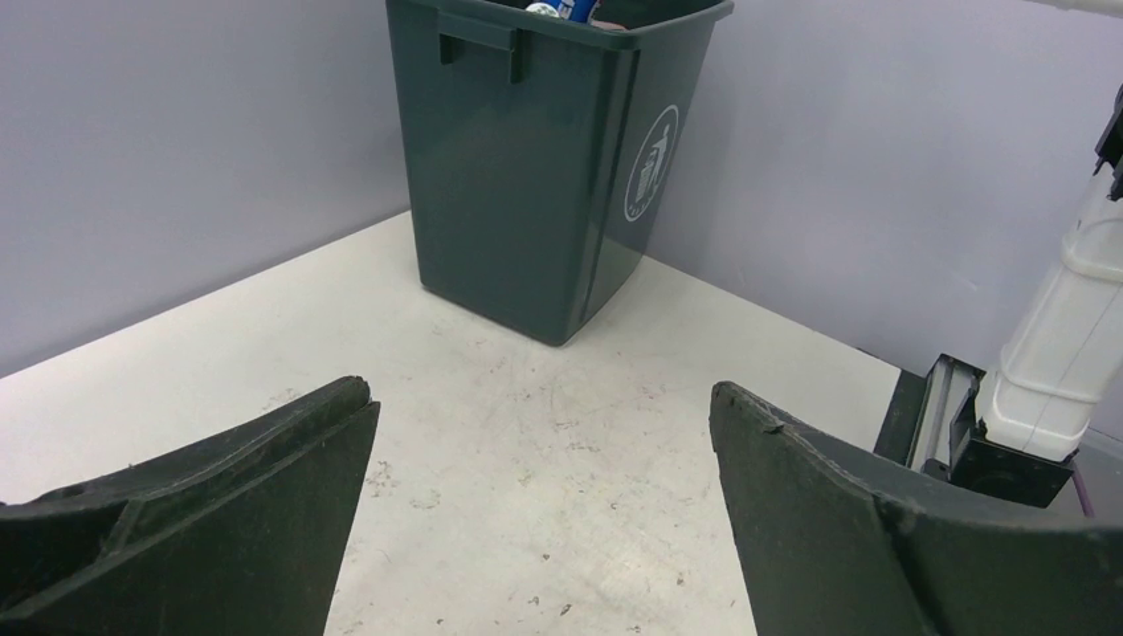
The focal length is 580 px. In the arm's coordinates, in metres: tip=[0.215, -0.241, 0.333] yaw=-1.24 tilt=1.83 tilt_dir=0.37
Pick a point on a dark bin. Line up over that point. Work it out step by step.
Dark bin: pixel (543, 100)
Going straight down, the gripper lands: below the image
Error right in the image ≈ -0.010 m
Error up in the image ≈ 0.396 m
Image right, in the arm's axes = (cos(yaw), sin(yaw)) = (cos(-1.24), sin(-1.24)) = (0.325, -0.946)
Image up, in the arm's axes = (-sin(yaw), cos(yaw)) = (0.946, 0.325)
Move = error right * image right + error up * image up = -0.010 * (0.325, -0.946) + 0.396 * (0.946, 0.325) = (0.371, 0.138) m
New position = tip + move = (0.215, -0.241) + (0.371, 0.138) = (0.586, -0.103) m
Distance to move = sqrt(0.371^2 + 0.138^2) = 0.396 m
Lined up to begin with (within 0.02 m)? 0.396 >= 0.02, so no
